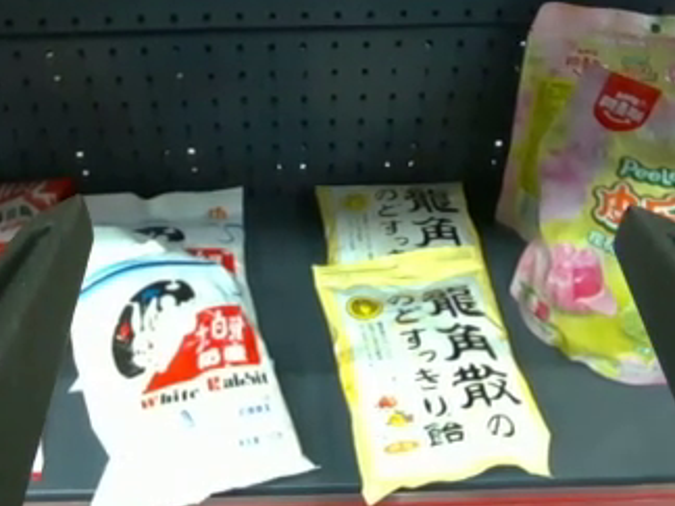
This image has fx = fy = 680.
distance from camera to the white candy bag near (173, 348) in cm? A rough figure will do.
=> 44 cm
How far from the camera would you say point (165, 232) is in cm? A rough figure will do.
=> 54 cm
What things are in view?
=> White Rabbit bags, yellow-and-white candy bags, pink-green pouches, a red package, a shelf, gripper fingers
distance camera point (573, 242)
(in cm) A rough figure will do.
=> 47 cm
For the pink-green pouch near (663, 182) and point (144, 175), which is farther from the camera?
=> point (144, 175)
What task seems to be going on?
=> The gripper seems to be picking or stocking candy bags on a store shelf.
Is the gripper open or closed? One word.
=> Open
